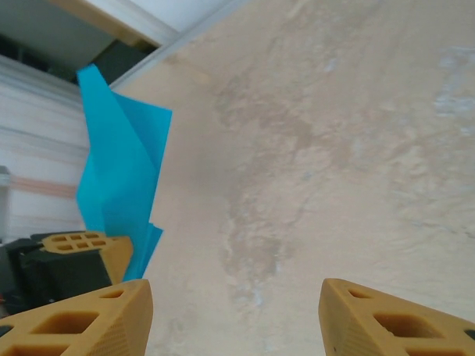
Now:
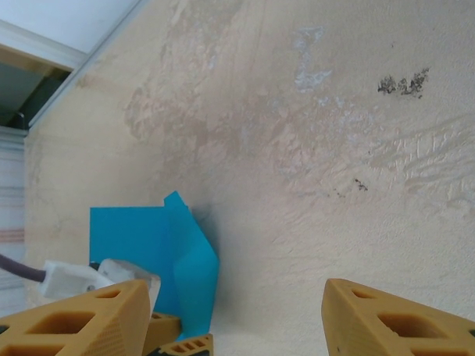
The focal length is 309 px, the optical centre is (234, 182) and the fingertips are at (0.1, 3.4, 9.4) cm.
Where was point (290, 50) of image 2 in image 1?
[433, 68]
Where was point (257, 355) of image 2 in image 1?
out of view
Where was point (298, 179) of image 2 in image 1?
[417, 207]
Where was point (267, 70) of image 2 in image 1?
[399, 85]
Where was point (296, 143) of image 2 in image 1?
[422, 168]
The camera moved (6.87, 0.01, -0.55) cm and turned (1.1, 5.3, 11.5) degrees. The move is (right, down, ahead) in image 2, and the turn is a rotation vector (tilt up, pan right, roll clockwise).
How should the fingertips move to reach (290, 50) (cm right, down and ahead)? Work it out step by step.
Match in image 1: (433, 68)
Lens distortion: small
Without the rotation = (433, 68) rotated by (-1.1, -5.3, -11.5) degrees = (370, 48)
Parallax in x = 370 - 290 = 80 px
Pixels from centre = 370 - 234 = 136 px
Depth = (focal length · move right - pixels from centre · move ahead) / parallax = (309 · 6.87 - 136 · (-0.55)) / 80 = (2122.83 - (-74.8)) / 80 = 2197.63 / 80 = 27.5 cm
Right of the camera = (x - centre x) · depth / focal length = (290 - 234) · 27.5 / 309 = 5.0 cm
Down from the camera = (y - centre y) · depth / focal length = (50 - 182) · 27.5 / 309 = -11.7 cm
Offset = (right, down, depth) - fingertips = (5.0, -11.7, 27.5) - (0.1, 3.4, 9.4) = (4.9, -15.1, 18.1) cm
Would the fingertips close on that exact spot? no
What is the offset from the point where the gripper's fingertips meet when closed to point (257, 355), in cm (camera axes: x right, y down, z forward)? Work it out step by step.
Match in image 1: out of view, so can't triangulate
Depth ≈ 26.9 cm
Right of the camera ≈ 2.1 cm
Down from the camera ≈ 15.2 cm
Offset = (right, down, depth) - fingertips = (2.1, 15.2, 26.9) - (0.1, 3.4, 9.4) = (2.0, 11.8, 17.5) cm
Would the fingertips close on that exact spot? no
